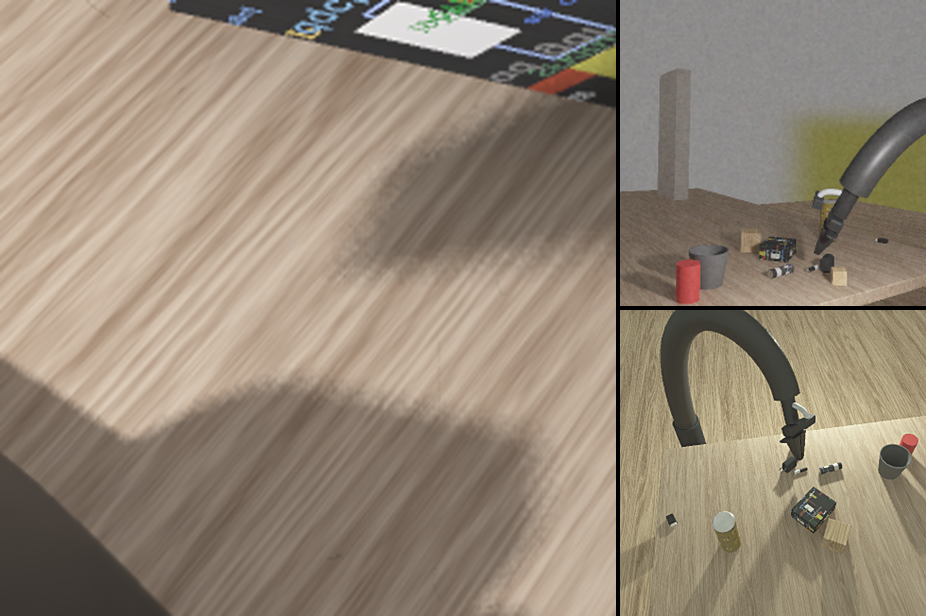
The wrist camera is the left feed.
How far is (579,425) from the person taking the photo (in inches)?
8.72

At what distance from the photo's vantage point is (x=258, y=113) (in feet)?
0.655

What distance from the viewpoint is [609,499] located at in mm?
222

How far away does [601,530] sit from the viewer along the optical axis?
0.721 ft

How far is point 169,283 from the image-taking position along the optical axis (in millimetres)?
186

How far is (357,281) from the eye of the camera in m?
0.204

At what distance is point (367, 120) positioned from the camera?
8.29 inches
